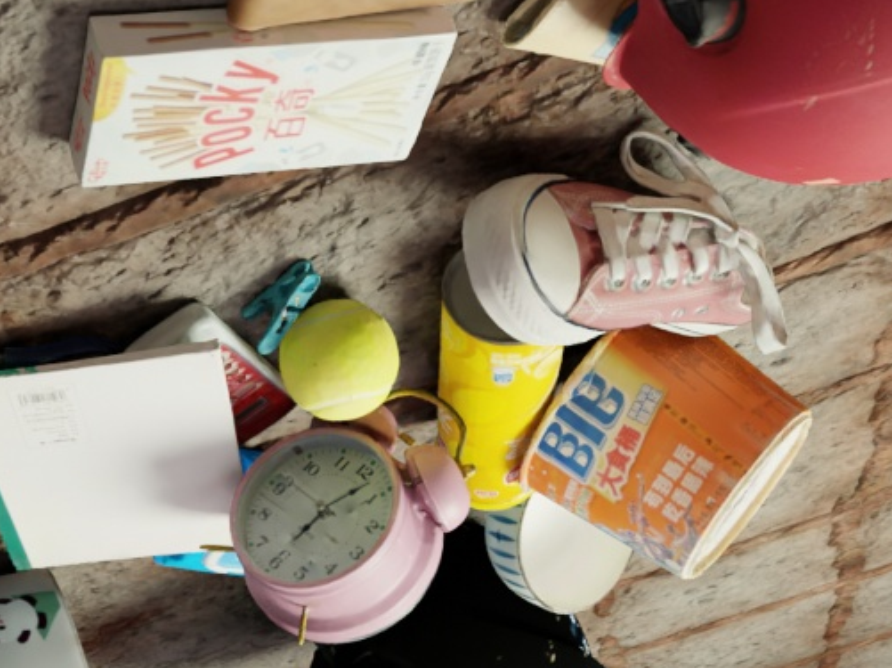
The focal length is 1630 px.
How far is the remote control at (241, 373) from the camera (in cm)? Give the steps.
Edges: (159, 321), (272, 426)
Actual size parallel to the image plane ~ 8.6 cm
Apparent size = sqrt((272 - 159)**2 + (426 - 321)**2) = 154 px
Depth = focal length * actual size / apparent size = 1630 * 8.6 / 154 = 91.0 cm
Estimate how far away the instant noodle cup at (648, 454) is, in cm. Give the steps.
Edges: (565, 379), (767, 498)
Actual size parallel to the image plane ~ 13.8 cm
Apparent size = sqrt((767 - 565)**2 + (498 - 379)**2) = 234 px
Depth = focal length * actual size / apparent size = 1630 * 13.8 / 234 = 96.1 cm
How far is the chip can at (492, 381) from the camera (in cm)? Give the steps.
Edges: (459, 252), (499, 511)
Actual size parallel to the image plane ~ 15.2 cm
Apparent size = sqrt((499 - 459)**2 + (511 - 252)**2) = 262 px
Depth = focal length * actual size / apparent size = 1630 * 15.2 / 262 = 94.6 cm
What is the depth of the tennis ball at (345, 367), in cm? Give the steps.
Edges: (338, 298), (338, 422)
Actual size parallel to the image plane ~ 6.7 cm
Apparent size = 422 - 298 = 124 px
Depth = focal length * actual size / apparent size = 1630 * 6.7 / 124 = 88.1 cm
